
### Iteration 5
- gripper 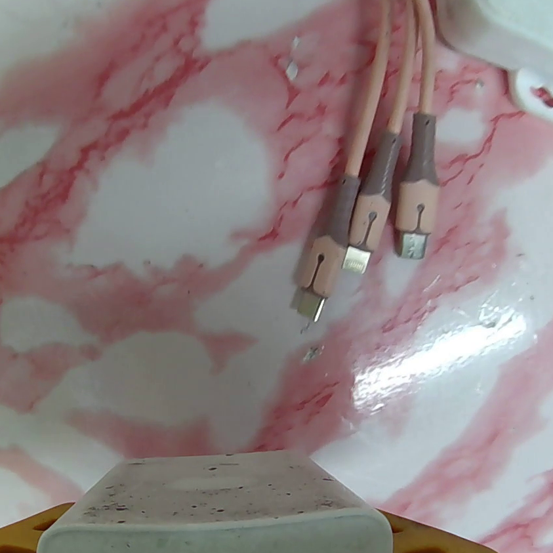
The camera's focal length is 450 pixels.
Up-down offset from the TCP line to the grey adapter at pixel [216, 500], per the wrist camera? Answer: Nudge it 0.9in up.
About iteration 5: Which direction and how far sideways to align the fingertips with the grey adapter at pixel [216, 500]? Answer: Something like 0.2in right.

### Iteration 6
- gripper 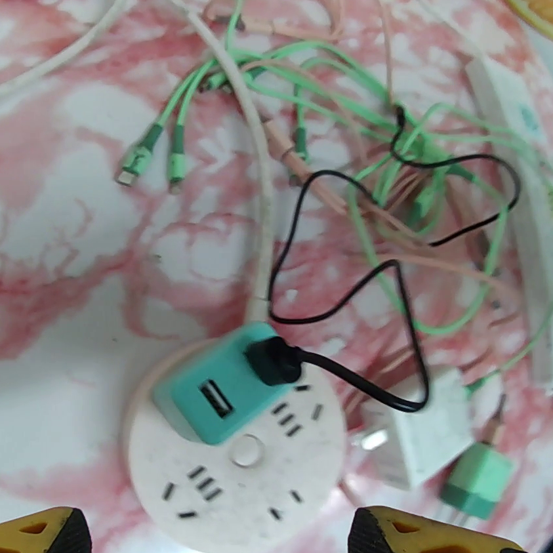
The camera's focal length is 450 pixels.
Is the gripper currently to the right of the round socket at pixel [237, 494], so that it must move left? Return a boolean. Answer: false
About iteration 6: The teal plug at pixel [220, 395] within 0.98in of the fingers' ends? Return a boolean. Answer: false

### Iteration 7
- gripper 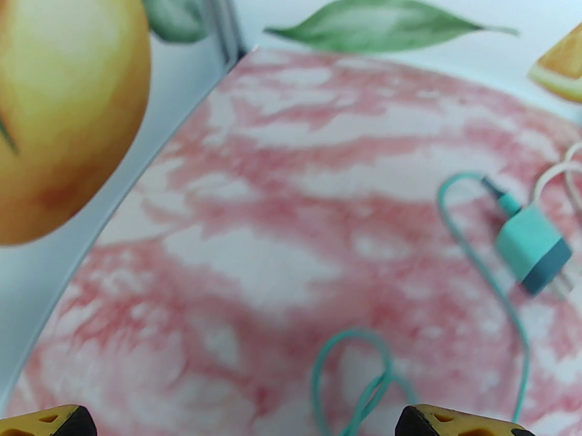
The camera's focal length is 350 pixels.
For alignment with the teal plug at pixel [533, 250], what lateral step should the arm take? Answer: Around 6.8in right.
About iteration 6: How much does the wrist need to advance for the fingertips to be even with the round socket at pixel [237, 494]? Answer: Around 2.5in forward.
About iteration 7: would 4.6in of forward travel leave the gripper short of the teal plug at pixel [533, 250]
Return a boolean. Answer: false
